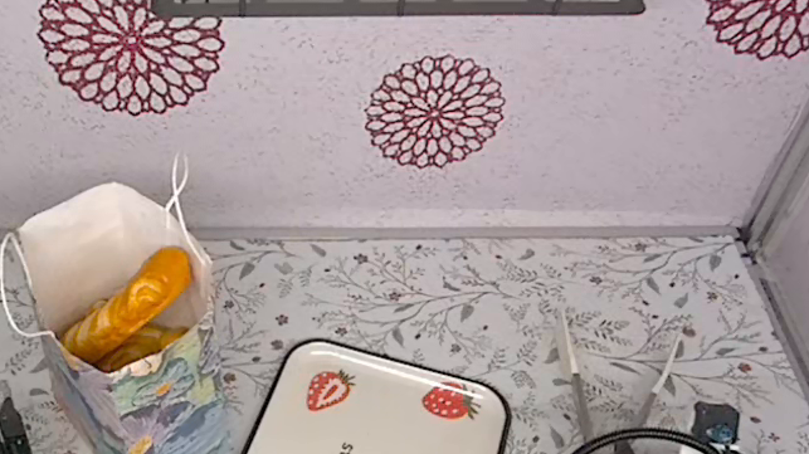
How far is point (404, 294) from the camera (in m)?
1.18
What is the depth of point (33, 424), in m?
1.06
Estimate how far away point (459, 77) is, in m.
1.11
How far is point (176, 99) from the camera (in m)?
1.13
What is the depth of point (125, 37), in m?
1.06
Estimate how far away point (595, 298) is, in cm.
117.9
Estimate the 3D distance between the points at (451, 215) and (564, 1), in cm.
41.9
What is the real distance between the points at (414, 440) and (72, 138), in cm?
55.9
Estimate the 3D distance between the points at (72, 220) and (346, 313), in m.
0.39
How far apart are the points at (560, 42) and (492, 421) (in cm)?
44.1
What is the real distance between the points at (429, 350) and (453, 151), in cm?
26.6
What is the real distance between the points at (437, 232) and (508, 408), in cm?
30.7
